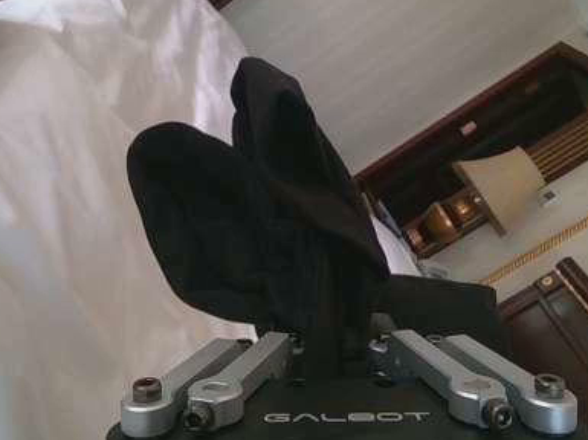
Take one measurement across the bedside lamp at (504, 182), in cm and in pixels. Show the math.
Real size ≈ 32.5 cm
Endpoints: (475, 202), (533, 163)
Size in pixels = √((533 − 475)² + (202 − 163)²) = 70 px
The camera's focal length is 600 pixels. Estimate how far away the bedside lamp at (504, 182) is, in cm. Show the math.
Distance from the camera = focal length × real size ÷ size in pixels = 600 × 32.5 ÷ 70 = 278.6 cm
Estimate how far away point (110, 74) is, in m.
0.64
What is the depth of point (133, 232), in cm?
47.9
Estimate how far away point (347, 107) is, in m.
3.94
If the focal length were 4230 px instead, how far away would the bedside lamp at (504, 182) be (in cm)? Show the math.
Distance from the camera = focal length × real size ÷ size in pixels = 4230 × 32.5 ÷ 70 = 1963.9 cm
